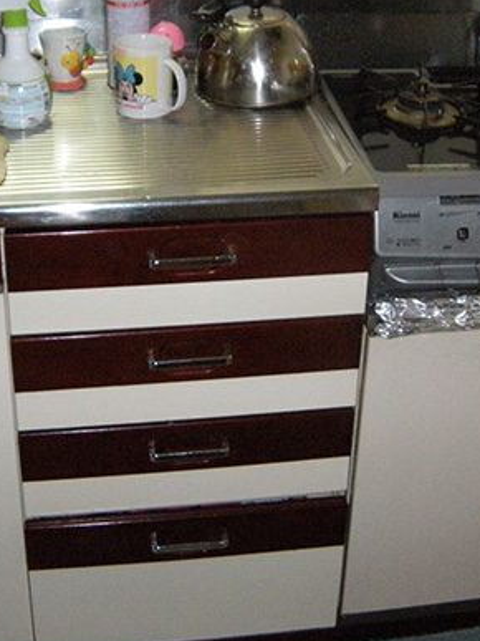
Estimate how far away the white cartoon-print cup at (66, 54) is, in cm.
180.3
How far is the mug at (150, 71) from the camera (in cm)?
172.4
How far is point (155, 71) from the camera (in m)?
1.683
